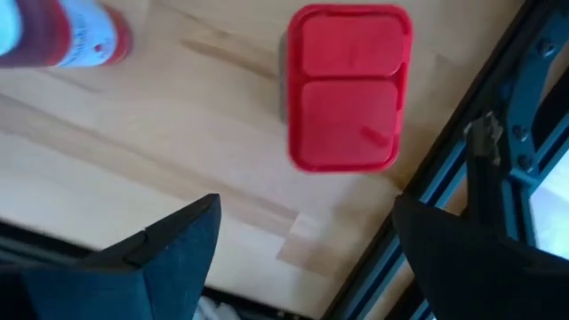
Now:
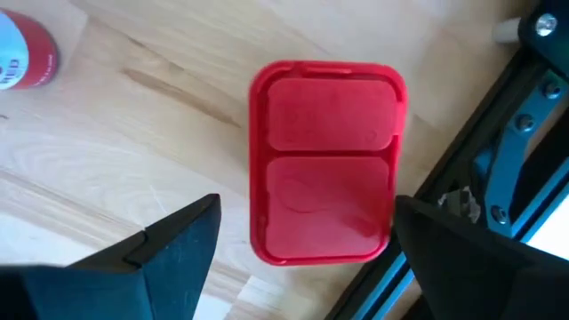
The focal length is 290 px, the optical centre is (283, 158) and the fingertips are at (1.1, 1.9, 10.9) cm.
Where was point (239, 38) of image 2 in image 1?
[275, 0]
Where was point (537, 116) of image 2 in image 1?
[556, 38]
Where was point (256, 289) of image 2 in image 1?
[305, 224]
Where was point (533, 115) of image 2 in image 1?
[553, 38]
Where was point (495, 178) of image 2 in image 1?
[517, 99]
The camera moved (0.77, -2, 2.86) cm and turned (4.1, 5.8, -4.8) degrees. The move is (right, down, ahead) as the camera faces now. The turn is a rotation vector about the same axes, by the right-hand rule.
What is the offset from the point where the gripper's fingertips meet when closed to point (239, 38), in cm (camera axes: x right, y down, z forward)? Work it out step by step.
In image 1: (275, 0)
Lens distortion: small
With the camera's turn undone = (275, 0) rotated by (-4.1, -5.8, 4.8) degrees = (258, 24)
Shift in x = 258 - 239 = 19 px
Pixels from centre = 258 - 283 = -25 px
Depth = (focal length · move right - pixels from centre · move ahead) / shift = (290 · 0.77 - (-25) · 2.86) / 19 = (223.3 - (-71.5)) / 19 = 294.8 / 19 = 15.5 cm
Right of the camera = (x - centre x) · depth / focal length = (239 - 283) · 15.5 / 290 = -2.4 cm
Down from the camera = (y - centre y) · depth / focal length = (38 - 158) · 15.5 / 290 = -6.4 cm
From the fingertips = (right, down, depth) - fingertips = (-2.4, -6.4, 15.5) - (1.1, 1.9, 10.9) = (-3.5, -8.3, 4.6) cm
Would closing now pinch that exact spot? no
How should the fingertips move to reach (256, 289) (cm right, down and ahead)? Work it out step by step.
In image 1: (305, 224)
Lens distortion: small
With the camera's turn undone = (305, 224) rotated by (-4.1, -5.8, 4.8) degrees = (269, 247)
Shift in y = 247 - 289 = -42 px
Pixels from centre = 247 - 158 = 89 px
Depth = (focal length · move down - pixels from centre · move ahead) / shift = (290 · (-2) - 89 · 2.86) / (-42) = (-580 - 254.54) / (-42) = -834.54 / (-42) = 19.9 cm
Right of the camera = (x - centre x) · depth / focal length = (256 - 283) · 19.9 / 290 = -1.9 cm
Down from the camera = (y - centre y) · depth / focal length = (289 - 158) · 19.9 / 290 = 9.0 cm
From the fingertips = (right, down, depth) - fingertips = (-1.9, 9.0, 19.9) - (1.1, 1.9, 10.9) = (-3.0, 7.1, 9.0) cm
Would closing now pinch that exact spot? no
